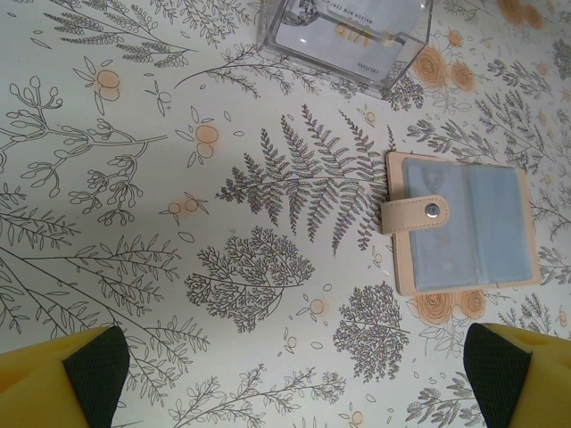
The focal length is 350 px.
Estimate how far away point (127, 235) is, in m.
0.174
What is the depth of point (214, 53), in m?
0.213
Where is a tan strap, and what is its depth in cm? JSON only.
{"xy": [412, 214], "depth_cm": 22.8}
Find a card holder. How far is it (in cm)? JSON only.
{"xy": [465, 227], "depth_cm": 26.7}
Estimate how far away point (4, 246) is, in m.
0.152
